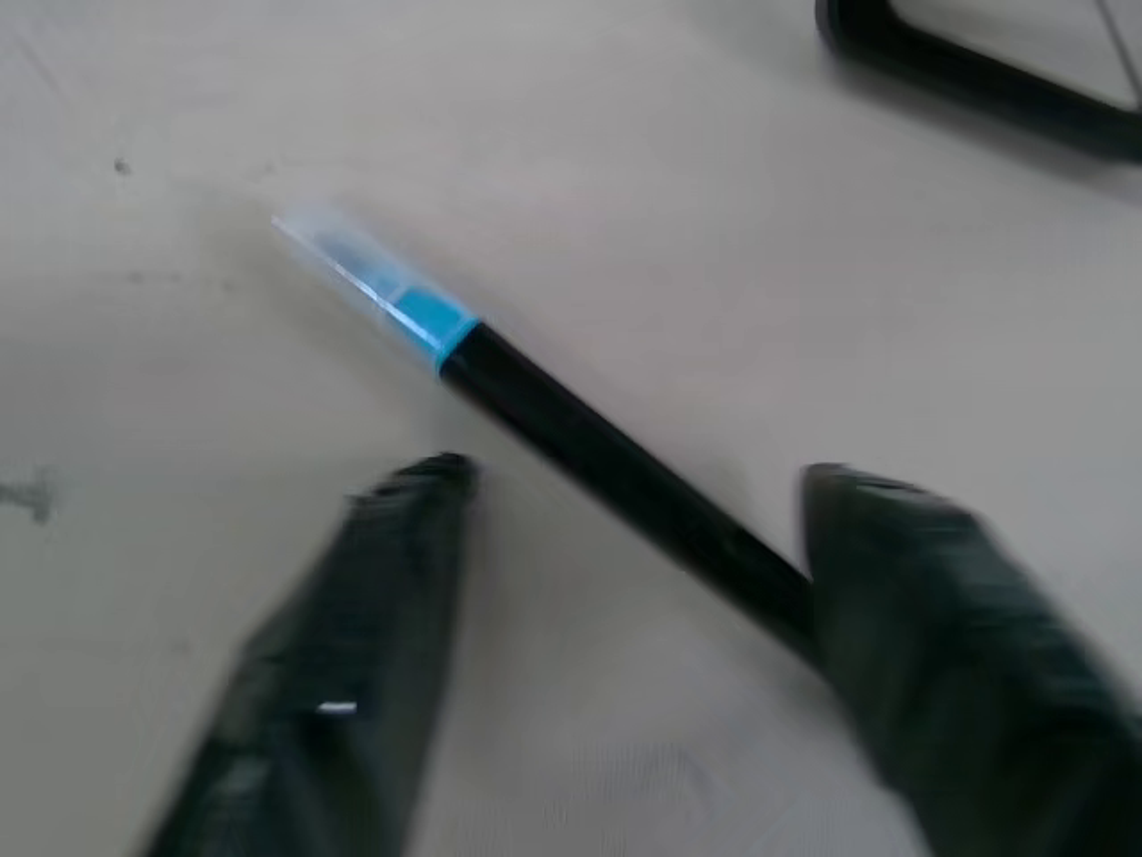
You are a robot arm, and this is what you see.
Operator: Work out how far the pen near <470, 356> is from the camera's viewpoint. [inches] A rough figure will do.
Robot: 4 in
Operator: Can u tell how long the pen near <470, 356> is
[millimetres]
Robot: 97 mm
